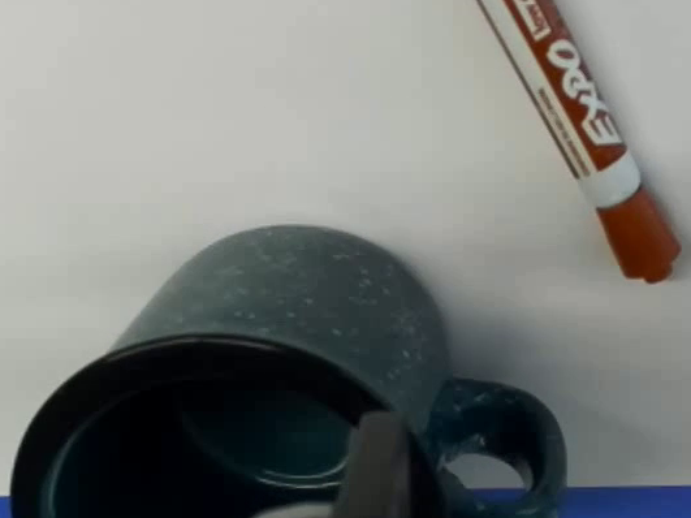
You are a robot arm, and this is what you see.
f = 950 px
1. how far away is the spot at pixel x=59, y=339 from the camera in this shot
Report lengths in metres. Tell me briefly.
0.319m from the camera.
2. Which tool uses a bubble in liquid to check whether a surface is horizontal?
A spirit level.
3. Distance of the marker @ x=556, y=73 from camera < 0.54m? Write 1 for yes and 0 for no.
1
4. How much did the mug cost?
Can't tell from the photo.
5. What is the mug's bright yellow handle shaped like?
The handle isn't yellow; it's dark teal and loop-shaped.
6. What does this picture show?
A dark speckled mug and an Expo marker are on a white surface, with part of a gripper visible at the bottom.
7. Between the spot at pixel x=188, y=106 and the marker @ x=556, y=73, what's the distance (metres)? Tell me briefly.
Looks like 0.105m.
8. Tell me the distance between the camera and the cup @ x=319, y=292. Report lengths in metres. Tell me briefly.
0.241m from the camera.
